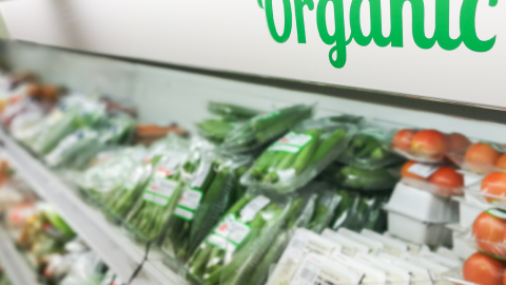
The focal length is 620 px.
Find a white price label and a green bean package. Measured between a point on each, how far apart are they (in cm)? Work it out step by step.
White price label: at (291, 143), depth ~ 119.4 cm
Green bean package: at (299, 155), depth ~ 115.8 cm
Offset in the image plane ~ 2.7 cm
Depth offset = 119.4 - 115.8 = 3.6 cm
Distance = sqrt(offset in the image plane**2 + depth offset**2) = sqrt(2.7**2 + 3.6**2) = 4.5 cm
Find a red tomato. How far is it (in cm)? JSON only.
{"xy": [429, 145], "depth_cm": 106.0}
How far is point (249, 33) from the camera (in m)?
0.915
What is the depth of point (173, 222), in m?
1.224
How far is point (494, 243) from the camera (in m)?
0.893
